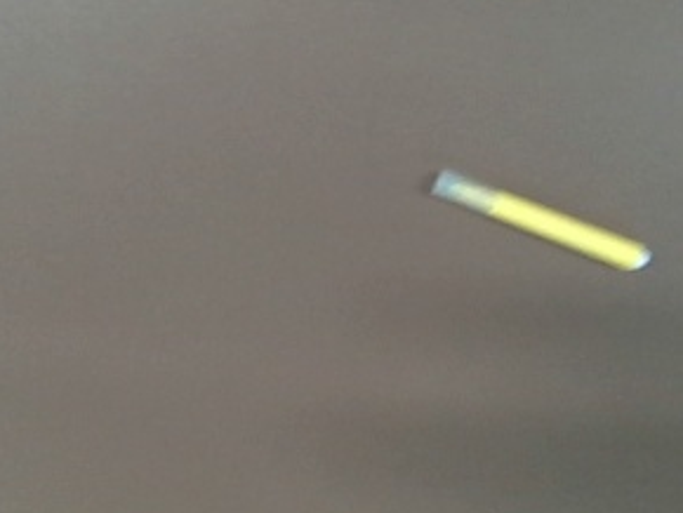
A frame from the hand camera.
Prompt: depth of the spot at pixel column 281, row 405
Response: It's 58.8 cm away.

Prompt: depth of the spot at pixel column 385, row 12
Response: It's 54.3 cm away.

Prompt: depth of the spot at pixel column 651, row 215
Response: It's 57.6 cm away.

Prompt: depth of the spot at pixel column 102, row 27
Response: It's 53.4 cm away.

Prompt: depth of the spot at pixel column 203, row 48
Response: It's 54.0 cm away.

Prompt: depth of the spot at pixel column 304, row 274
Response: It's 57.1 cm away.

